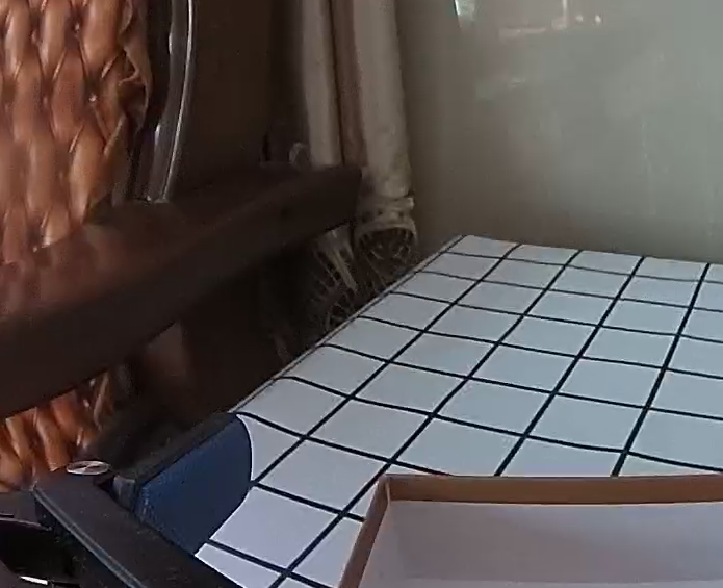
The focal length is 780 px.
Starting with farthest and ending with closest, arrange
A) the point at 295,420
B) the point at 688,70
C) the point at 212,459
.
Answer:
1. the point at 688,70
2. the point at 295,420
3. the point at 212,459

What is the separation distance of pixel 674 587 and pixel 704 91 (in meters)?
0.378

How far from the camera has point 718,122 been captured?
1.623ft

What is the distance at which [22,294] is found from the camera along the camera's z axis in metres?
0.375

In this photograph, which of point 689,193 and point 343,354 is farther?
point 689,193

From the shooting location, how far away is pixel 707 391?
0.354 m

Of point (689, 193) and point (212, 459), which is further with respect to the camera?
point (689, 193)

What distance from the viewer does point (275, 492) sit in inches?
12.86

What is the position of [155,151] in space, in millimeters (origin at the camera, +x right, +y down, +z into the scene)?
(-141, -93, 507)

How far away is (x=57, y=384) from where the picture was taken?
36.8cm

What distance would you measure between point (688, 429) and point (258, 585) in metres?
0.200

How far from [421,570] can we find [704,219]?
38.3cm

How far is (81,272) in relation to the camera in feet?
1.313

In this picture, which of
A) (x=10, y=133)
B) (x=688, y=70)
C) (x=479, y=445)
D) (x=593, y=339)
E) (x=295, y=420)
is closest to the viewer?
(x=479, y=445)

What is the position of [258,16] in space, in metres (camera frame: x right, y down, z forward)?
(-0.080, -0.199, 0.540)

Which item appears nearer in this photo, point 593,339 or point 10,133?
point 593,339

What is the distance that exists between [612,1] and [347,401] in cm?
33.9

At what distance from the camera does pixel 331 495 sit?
32.1cm

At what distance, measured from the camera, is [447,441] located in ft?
1.147

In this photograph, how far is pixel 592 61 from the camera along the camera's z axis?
0.531 metres

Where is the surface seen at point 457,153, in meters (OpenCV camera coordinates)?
(0.076, -0.113, 0.618)

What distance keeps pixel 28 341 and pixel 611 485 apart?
268 mm

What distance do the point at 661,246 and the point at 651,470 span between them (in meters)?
0.289
